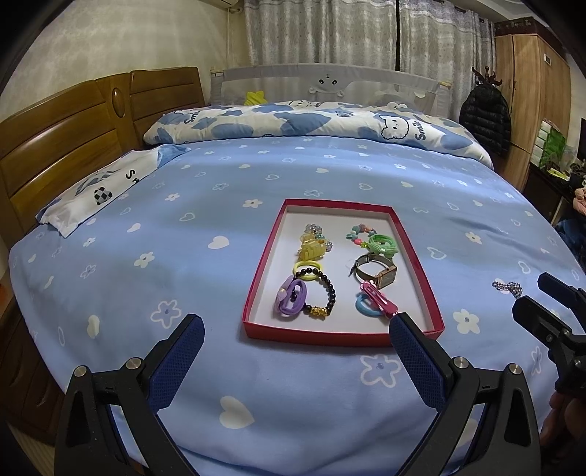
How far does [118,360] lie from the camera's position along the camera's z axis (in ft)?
0.584

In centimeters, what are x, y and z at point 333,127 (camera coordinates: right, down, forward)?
(17.7, -58.6, 95.5)

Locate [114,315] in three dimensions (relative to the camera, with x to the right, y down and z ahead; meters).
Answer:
(-0.251, 0.089, 0.227)

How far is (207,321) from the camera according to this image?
237 millimetres

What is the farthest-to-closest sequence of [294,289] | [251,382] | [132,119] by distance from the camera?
[132,119] > [294,289] > [251,382]

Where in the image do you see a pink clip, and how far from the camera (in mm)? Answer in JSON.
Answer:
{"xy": [377, 298], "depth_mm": 251}

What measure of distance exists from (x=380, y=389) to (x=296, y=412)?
0.079 m

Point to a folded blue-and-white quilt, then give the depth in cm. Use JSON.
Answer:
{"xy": [311, 122], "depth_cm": 96.1}

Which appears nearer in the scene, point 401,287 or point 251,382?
point 251,382

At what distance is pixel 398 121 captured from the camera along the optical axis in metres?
0.928

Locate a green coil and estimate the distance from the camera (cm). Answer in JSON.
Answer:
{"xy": [382, 244], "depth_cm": 34.1}

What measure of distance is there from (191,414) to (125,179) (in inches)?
32.34

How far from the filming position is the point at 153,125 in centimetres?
98.8

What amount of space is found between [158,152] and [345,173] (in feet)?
2.567

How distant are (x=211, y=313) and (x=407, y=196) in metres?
0.503

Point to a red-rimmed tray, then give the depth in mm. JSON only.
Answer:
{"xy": [262, 263], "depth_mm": 283}

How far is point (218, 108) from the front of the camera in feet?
3.743

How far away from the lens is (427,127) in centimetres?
91.3

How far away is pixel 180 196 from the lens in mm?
534

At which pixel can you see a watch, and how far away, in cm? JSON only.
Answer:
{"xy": [381, 272], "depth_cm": 27.1}

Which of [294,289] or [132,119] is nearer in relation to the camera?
[294,289]

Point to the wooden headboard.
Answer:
(54, 146)

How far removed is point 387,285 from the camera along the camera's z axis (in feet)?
0.931
